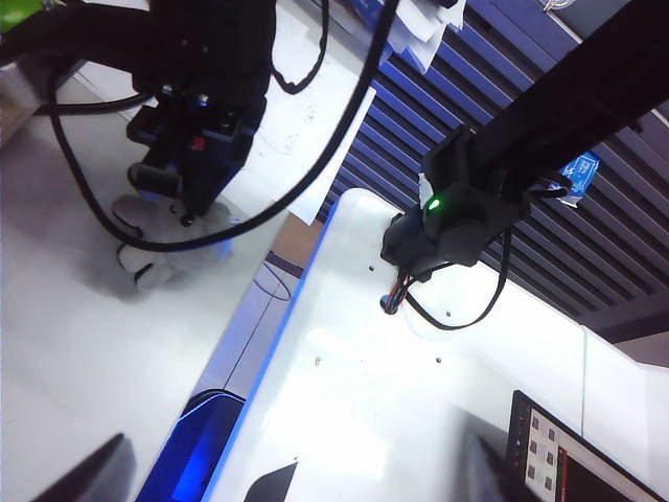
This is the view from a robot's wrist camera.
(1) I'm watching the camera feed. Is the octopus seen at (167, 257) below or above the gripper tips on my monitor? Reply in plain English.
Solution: The octopus seen at (167, 257) appears above the gripper tips in the image.
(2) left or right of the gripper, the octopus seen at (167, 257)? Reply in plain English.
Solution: From what I can see, left.
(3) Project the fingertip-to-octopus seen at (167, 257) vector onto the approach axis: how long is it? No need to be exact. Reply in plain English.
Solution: Roughly 21 cm ahead of the tips.
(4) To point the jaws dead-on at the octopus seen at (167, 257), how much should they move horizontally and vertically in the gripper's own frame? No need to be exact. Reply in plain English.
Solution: It's 11 cm left and 8 cm down in the gripper's frame.
